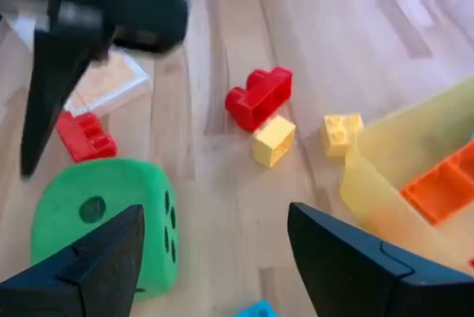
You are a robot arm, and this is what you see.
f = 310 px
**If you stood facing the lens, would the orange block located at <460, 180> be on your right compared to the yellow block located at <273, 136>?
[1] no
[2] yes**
1

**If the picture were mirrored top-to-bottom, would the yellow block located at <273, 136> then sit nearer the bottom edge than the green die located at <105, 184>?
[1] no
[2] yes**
2

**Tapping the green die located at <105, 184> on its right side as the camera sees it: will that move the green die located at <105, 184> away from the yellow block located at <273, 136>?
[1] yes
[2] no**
1

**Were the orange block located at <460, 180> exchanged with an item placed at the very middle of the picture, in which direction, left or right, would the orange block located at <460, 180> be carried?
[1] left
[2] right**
1

